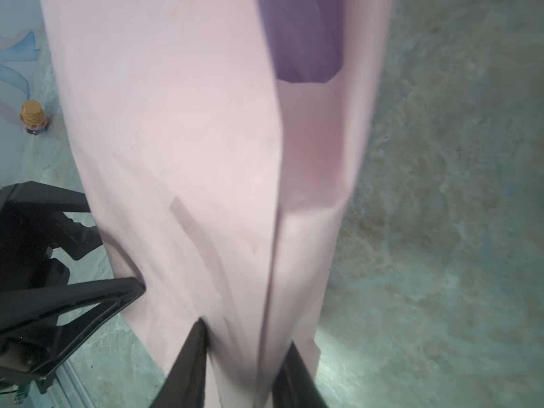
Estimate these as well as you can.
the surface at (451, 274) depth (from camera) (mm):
154
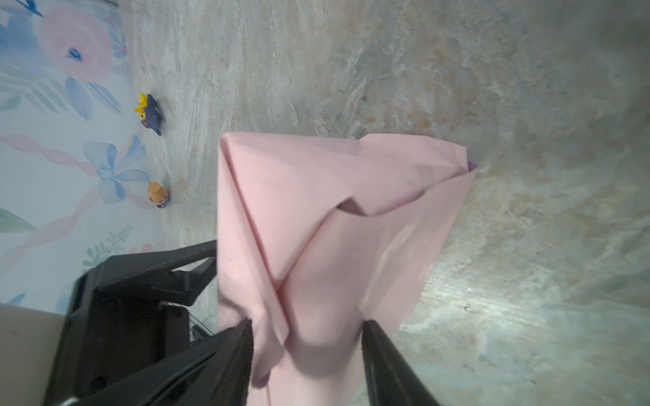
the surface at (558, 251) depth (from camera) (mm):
135
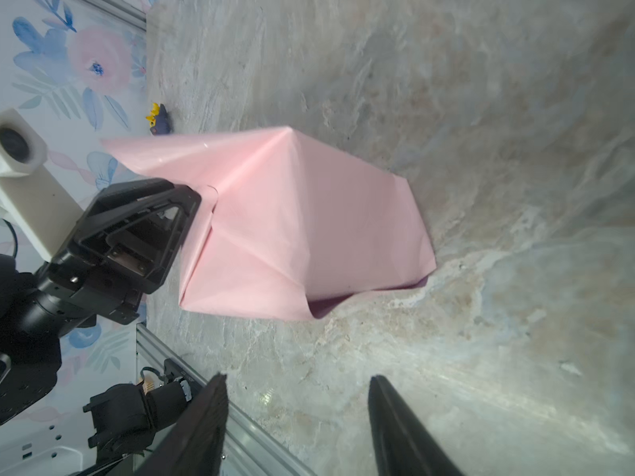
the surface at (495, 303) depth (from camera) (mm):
192
